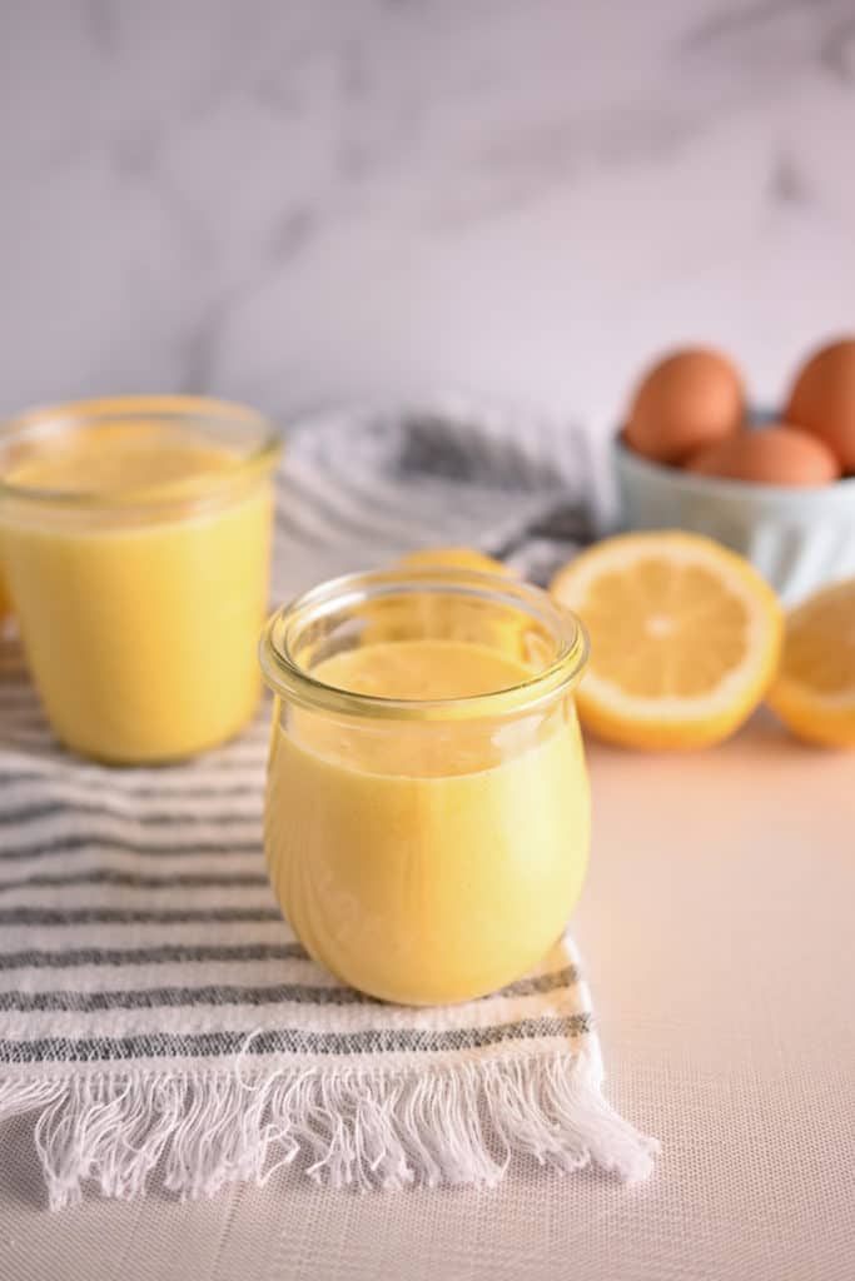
So is the jar filled with lemon curd @ <427, 781> further from the camera than 9 inches, would you say?
Yes.

Find the distance between the brown egg @ <769, 458> and the camera. Answer in inches. Answer in a sentence.
The depth of the brown egg @ <769, 458> is 22.5 inches.

Is pixel <317, 733> or is the halved lemon @ <670, 638> the farther one from the camera? Answer in a sentence.
Between pixel <317, 733> and the halved lemon @ <670, 638>, the object deeper in the scene is the halved lemon @ <670, 638>.

How much larger is the depth of pixel <18, 283> than that of pixel <13, 840> in inches? Answer in a sentence.
The additional distance from the camera to pixel <18, 283>, beyond pixel <13, 840>, is 6.5 inches.

Guess how far pixel <124, 877> is from the lens. Answer in inches. Answer in a sentence.
Pixel <124, 877> appears at a camera distance of 18.6 inches.

